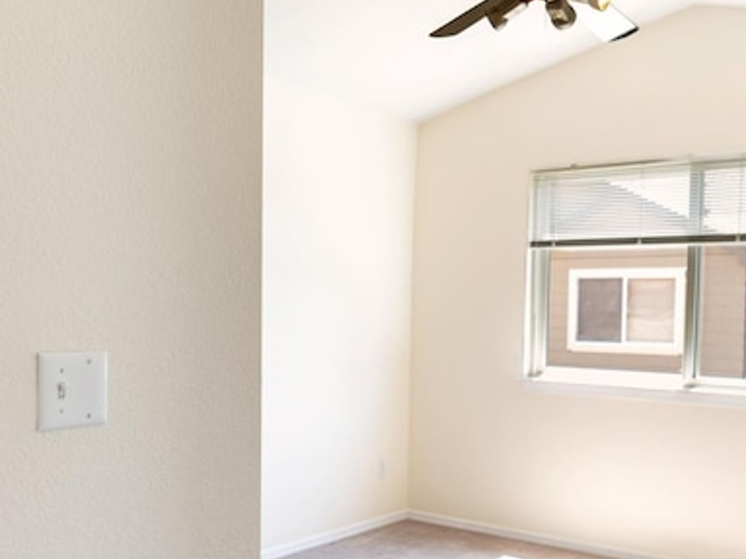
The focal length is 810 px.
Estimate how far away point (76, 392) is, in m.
1.024
